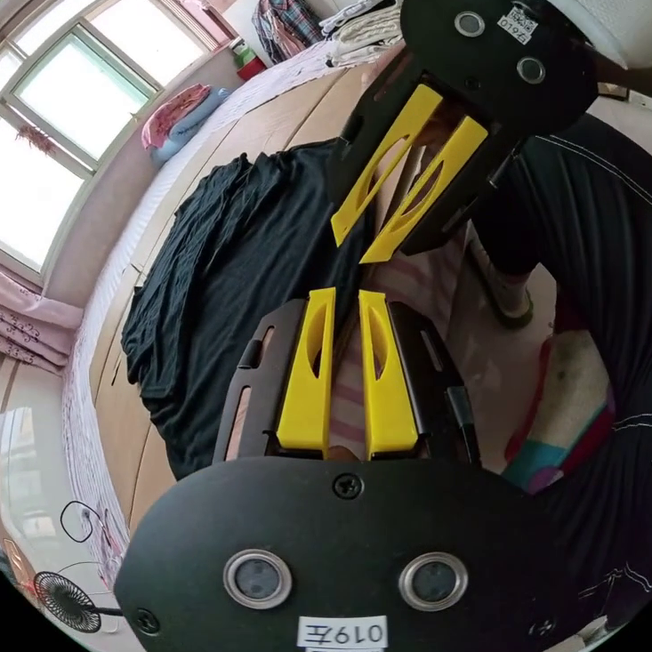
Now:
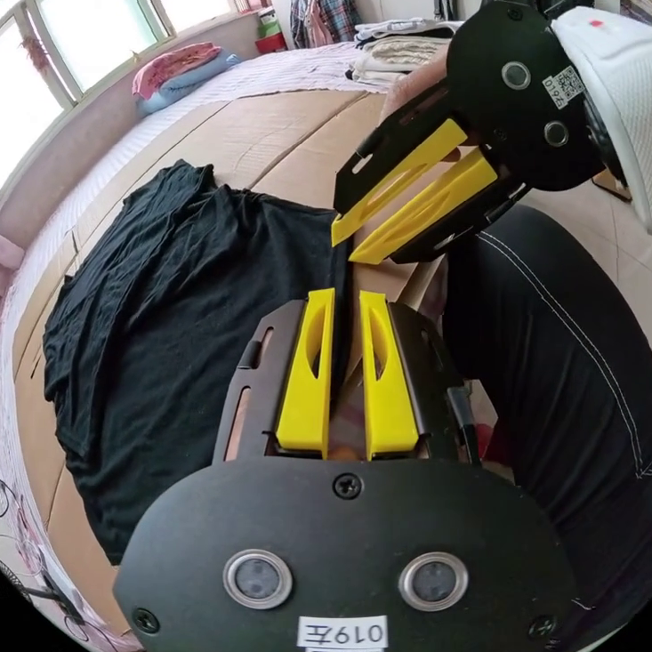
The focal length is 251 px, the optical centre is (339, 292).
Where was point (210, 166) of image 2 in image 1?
[244, 154]
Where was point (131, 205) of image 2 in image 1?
[183, 213]
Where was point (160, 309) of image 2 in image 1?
[231, 246]
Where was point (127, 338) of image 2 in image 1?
[206, 280]
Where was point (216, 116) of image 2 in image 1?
[232, 132]
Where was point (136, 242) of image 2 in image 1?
[198, 225]
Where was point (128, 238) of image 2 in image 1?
[190, 228]
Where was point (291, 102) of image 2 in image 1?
[290, 97]
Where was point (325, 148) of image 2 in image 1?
[328, 111]
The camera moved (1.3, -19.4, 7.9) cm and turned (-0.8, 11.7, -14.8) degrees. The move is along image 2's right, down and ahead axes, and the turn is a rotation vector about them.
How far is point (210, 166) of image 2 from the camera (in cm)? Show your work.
Match in image 1: (244, 154)
Lens distortion: too large to triangulate
Depth ≈ 50.5 cm
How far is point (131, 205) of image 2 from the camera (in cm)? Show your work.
Match in image 1: (183, 213)
Lens distortion: too large to triangulate
Depth ≈ 60.2 cm
